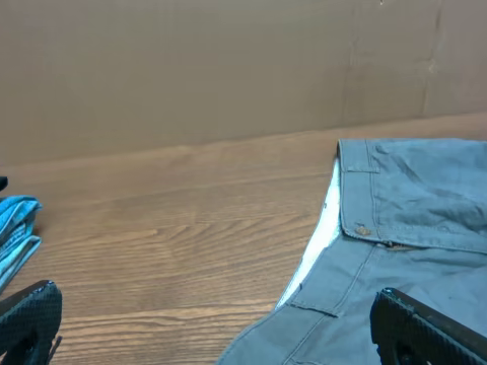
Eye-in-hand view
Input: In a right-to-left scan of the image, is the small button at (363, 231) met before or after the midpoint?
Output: Before.
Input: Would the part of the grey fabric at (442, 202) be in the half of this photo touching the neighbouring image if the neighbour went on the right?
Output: Yes.
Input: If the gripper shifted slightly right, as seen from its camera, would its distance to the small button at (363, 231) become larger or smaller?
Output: Smaller.
